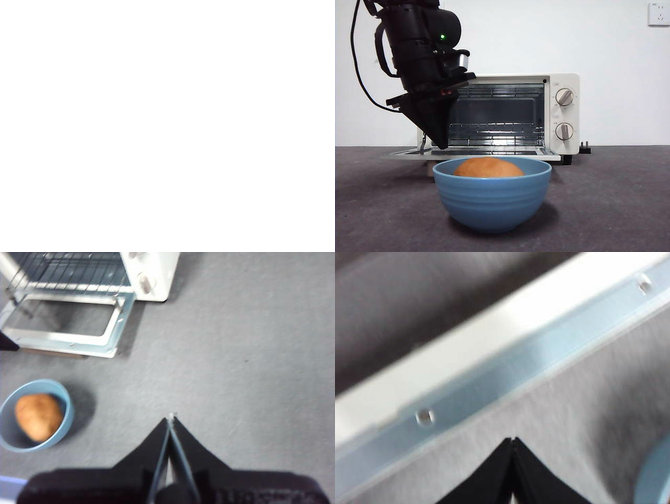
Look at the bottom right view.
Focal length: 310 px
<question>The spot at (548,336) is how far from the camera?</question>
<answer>0.147 m.</answer>
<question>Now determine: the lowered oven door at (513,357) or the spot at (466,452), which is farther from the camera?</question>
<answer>The spot at (466,452).</answer>
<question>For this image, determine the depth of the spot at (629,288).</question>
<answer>0.151 m.</answer>
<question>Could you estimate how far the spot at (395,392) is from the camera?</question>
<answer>0.141 m.</answer>
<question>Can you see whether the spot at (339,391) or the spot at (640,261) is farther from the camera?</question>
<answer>The spot at (339,391).</answer>
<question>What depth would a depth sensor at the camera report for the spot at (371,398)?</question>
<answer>0.140 m.</answer>
